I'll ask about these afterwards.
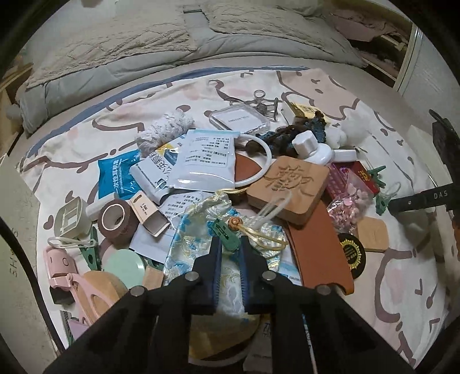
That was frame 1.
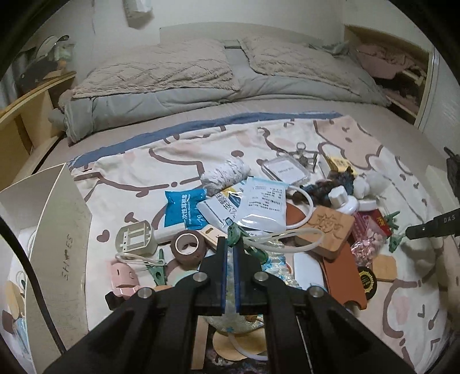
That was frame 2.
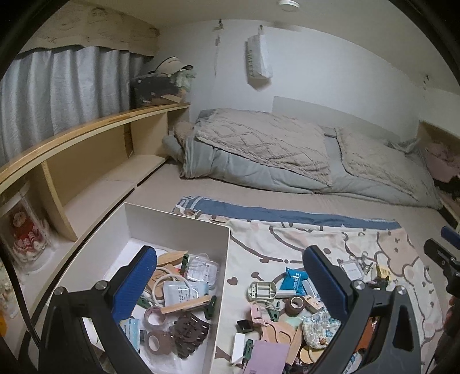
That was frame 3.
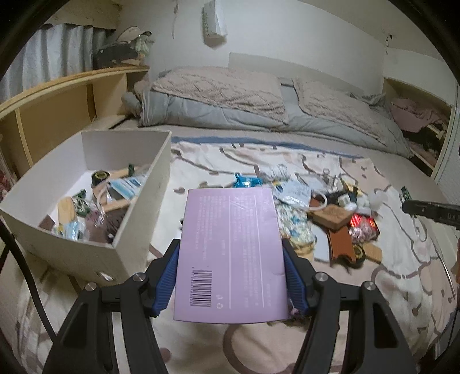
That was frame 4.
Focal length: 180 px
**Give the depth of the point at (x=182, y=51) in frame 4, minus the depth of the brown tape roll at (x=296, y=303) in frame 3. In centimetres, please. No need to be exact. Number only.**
55

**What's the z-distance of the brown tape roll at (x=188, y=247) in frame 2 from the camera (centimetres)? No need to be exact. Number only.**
20

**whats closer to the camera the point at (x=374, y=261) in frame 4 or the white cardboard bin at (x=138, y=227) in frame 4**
white cardboard bin at (x=138, y=227) in frame 4

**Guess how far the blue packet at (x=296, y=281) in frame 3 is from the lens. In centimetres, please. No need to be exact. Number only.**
36

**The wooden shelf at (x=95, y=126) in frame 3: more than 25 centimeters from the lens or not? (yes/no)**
yes

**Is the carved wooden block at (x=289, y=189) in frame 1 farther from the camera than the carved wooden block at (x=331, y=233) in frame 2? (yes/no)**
no

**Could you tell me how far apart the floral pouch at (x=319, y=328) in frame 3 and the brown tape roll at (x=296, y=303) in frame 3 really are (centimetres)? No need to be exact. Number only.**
8

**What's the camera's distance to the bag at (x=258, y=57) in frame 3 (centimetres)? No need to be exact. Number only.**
77

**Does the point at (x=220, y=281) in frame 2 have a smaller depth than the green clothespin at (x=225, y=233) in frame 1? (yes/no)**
yes

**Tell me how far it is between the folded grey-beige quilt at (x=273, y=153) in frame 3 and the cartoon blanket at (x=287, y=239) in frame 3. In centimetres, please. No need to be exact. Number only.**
44

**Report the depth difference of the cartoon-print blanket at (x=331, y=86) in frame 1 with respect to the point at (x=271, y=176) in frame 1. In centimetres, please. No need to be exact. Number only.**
20

